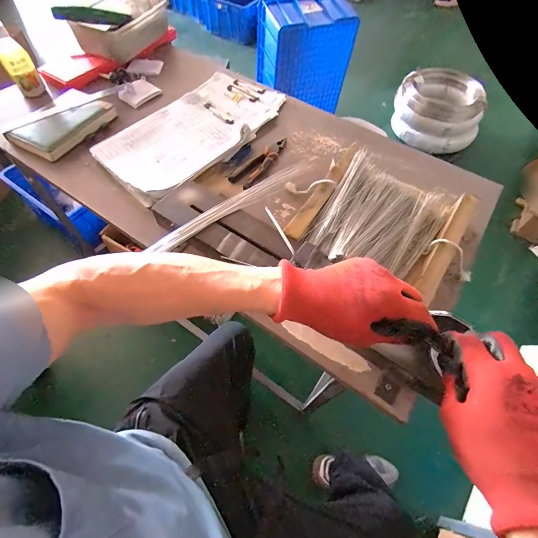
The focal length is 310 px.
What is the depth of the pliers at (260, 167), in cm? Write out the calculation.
Opposite edges: (230, 182), (287, 139)
Physical size across the view ≈ 16.5 cm
Size in the image = sqrt((287 - 230)^2 + (182 - 139)^2) = 71 px
Distance from the camera = focal length * physical size / size in the image = 310 * 16.5 / 71 = 72.0 cm
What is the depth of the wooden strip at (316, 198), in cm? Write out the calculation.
Opposite edges: (358, 146), (290, 238)
Physical size across the view ≈ 22.5 cm
Size in the image = sqrt((358 - 290)^2 + (238 - 146)^2) = 114 px
Distance from the camera = focal length * physical size / size in the image = 310 * 22.5 / 114 = 61.2 cm
